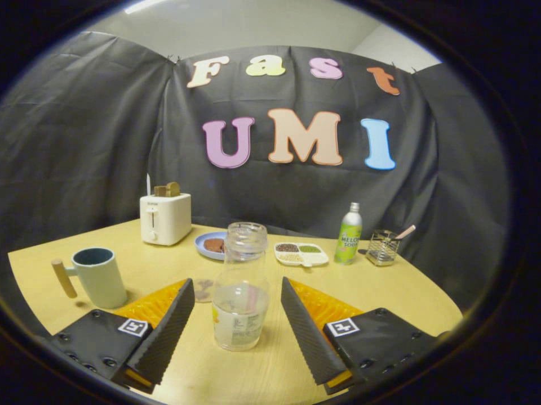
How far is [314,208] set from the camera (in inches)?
35.15

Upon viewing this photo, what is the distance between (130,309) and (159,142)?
1.22m

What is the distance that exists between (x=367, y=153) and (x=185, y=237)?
3.027 ft

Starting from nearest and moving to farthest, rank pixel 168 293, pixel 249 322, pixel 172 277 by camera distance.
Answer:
pixel 168 293 → pixel 249 322 → pixel 172 277

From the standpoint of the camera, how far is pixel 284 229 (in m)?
0.95

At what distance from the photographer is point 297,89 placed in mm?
834

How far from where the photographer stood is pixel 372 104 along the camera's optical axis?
75.9 cm

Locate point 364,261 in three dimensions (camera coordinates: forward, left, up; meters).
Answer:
(0.516, -0.313, -0.210)

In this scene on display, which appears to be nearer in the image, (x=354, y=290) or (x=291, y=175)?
(x=354, y=290)

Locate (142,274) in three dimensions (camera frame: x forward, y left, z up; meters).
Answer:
(0.312, 0.283, -0.188)

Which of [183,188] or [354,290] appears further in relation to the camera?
[183,188]

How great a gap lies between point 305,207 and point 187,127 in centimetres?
85.6

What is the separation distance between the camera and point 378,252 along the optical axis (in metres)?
0.50

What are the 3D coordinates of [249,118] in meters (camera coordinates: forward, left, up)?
(0.894, 0.098, 0.515)

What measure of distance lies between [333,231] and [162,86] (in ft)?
5.12

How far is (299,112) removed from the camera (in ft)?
2.77

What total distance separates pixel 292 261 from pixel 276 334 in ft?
0.89

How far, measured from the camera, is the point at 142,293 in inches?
9.64

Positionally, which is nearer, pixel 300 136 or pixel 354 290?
pixel 354 290

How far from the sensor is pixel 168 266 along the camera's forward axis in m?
0.38

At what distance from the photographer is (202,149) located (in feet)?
3.17

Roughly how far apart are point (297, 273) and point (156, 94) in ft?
4.70

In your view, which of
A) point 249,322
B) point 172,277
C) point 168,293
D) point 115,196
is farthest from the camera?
point 115,196
